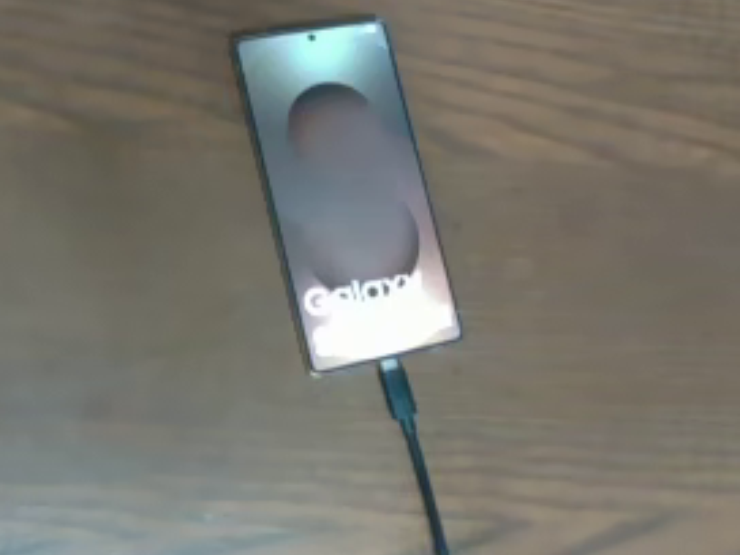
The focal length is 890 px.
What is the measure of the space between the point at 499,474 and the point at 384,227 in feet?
0.428

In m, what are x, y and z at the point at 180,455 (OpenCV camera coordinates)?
(-0.084, 0.079, 0.384)

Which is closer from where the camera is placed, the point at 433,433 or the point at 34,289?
the point at 34,289

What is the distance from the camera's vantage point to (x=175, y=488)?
38.1 cm

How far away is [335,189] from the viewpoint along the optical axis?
41.9 centimetres

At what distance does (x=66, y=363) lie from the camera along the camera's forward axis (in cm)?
37.6

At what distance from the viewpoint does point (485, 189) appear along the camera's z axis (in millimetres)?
450

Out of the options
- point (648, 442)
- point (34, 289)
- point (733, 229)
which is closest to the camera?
point (34, 289)

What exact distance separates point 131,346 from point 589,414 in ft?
0.738

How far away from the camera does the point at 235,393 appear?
39.5cm

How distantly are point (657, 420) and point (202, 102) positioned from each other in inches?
10.84

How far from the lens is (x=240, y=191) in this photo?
412mm

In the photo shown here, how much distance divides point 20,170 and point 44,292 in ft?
0.184

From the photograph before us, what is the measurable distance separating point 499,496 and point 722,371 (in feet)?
0.468

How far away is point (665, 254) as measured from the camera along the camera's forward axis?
18.66 inches

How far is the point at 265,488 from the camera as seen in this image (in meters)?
0.392

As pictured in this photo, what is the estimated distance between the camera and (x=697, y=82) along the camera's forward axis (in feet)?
1.638

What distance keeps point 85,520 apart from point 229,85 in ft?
0.686

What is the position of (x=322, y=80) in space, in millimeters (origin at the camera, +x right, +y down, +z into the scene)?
(-24, -94, 425)

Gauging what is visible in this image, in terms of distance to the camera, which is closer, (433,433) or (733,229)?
(433,433)

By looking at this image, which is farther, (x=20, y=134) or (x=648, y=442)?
(x=648, y=442)

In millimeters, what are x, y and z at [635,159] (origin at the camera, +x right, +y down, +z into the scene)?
(139, -62, 479)

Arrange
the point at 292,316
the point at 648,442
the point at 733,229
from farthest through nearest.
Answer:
the point at 733,229 → the point at 648,442 → the point at 292,316
